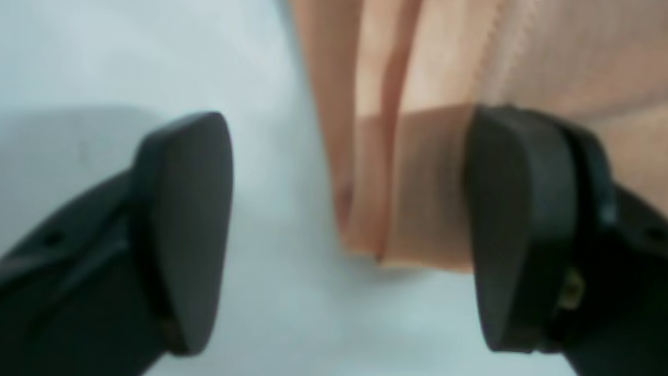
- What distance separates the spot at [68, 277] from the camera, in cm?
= 7.5
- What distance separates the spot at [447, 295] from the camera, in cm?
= 13.9
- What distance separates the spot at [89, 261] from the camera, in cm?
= 7.8
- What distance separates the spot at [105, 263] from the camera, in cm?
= 7.9
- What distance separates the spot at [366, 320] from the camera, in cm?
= 14.6
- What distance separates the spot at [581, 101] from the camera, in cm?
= 11.7
